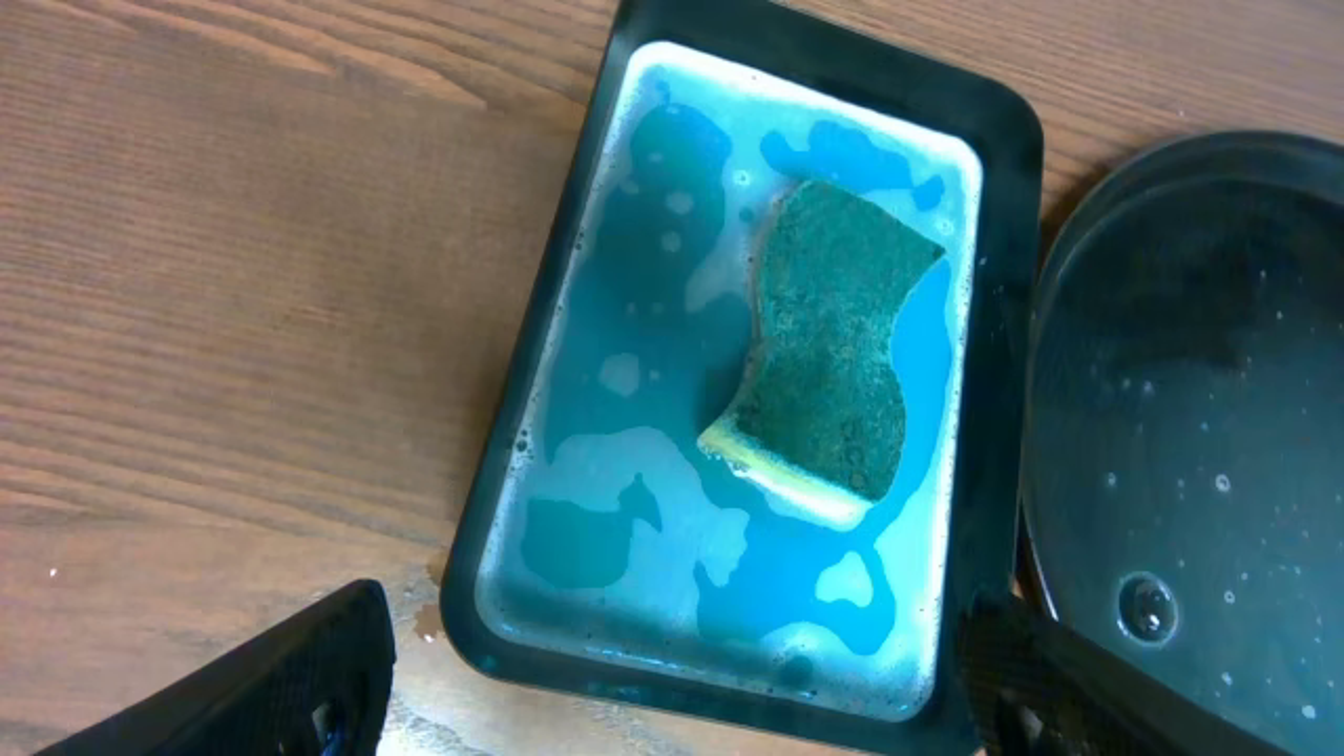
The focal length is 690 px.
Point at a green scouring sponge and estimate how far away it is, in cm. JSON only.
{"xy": [805, 433], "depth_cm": 24.2}
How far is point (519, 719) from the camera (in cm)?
22.9
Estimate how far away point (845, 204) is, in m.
0.267
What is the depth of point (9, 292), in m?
0.231
